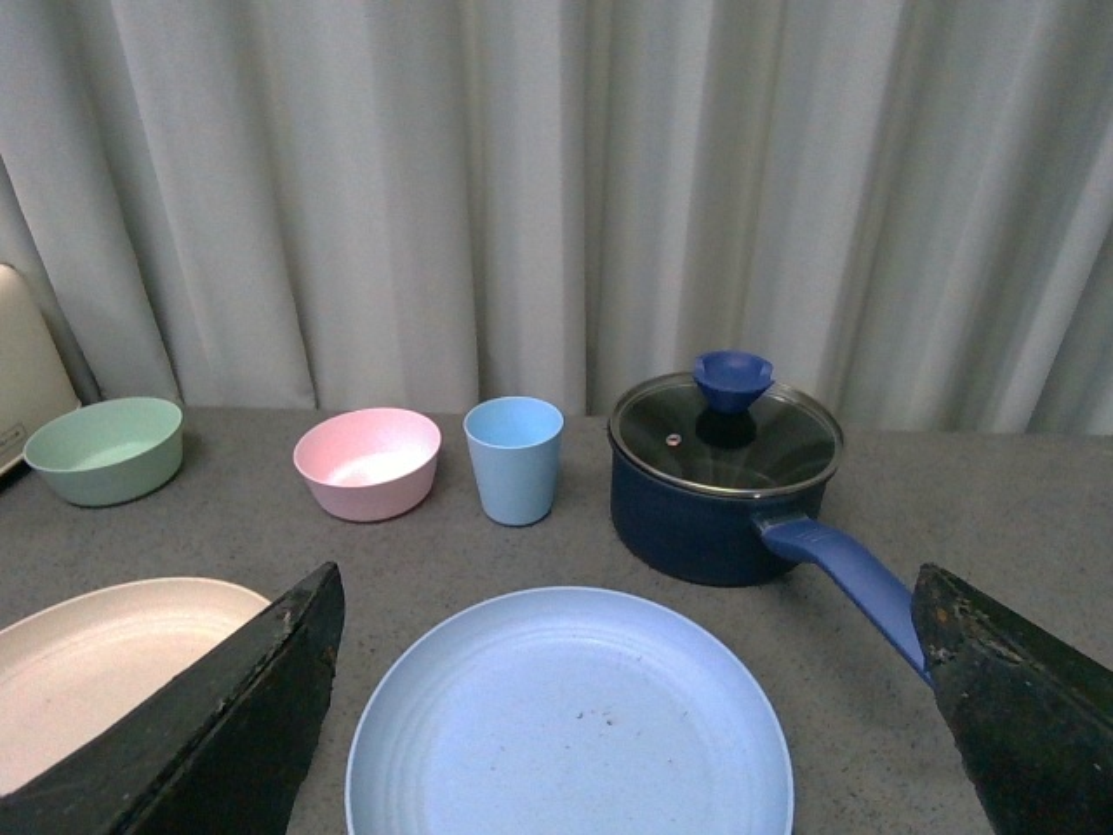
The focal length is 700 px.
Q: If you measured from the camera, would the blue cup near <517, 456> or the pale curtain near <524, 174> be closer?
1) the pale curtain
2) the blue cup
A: 2) the blue cup
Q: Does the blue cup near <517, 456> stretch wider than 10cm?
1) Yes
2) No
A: 2) No
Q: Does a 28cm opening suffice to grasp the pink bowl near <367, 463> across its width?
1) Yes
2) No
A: 1) Yes
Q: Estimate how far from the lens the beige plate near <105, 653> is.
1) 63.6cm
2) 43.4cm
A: 2) 43.4cm
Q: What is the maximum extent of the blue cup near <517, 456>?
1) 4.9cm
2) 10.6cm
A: 2) 10.6cm
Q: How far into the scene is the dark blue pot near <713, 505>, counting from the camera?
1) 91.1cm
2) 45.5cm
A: 2) 45.5cm
